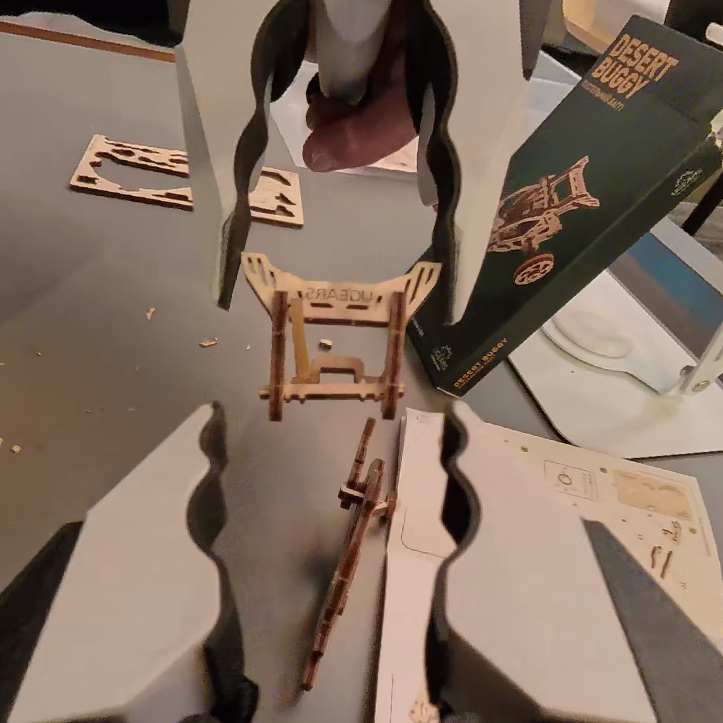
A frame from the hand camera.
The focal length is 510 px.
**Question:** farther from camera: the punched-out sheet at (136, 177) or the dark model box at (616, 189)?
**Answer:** That's the punched-out sheet.

